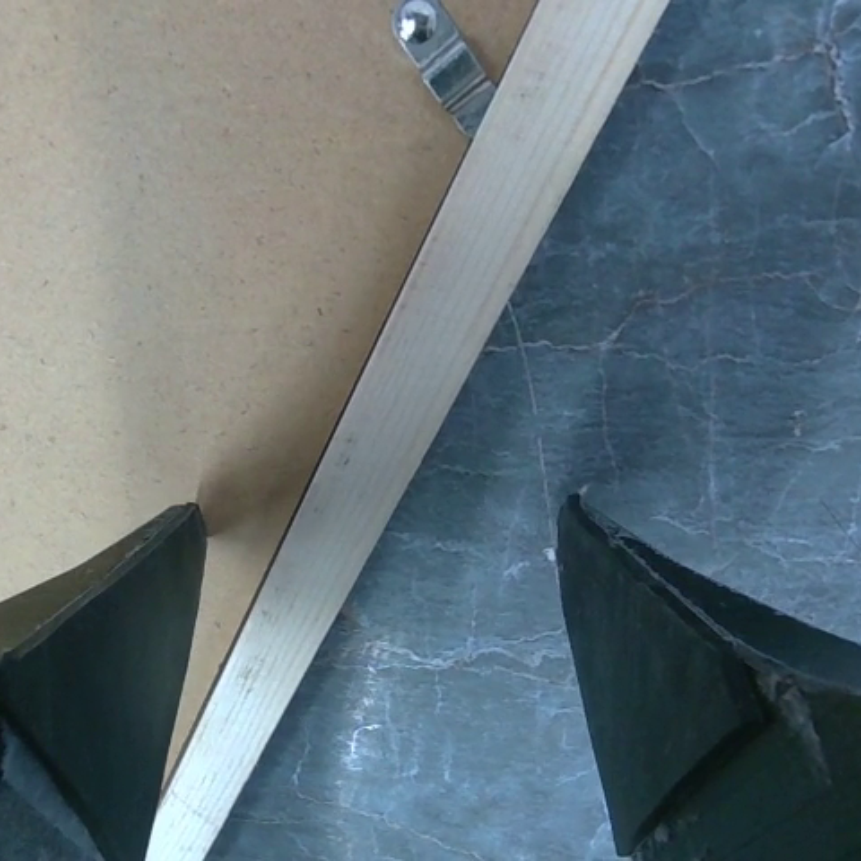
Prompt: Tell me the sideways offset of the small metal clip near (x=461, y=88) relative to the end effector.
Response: Right: 1.3 cm

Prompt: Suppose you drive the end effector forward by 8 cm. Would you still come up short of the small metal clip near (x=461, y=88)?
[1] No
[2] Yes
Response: [1] No

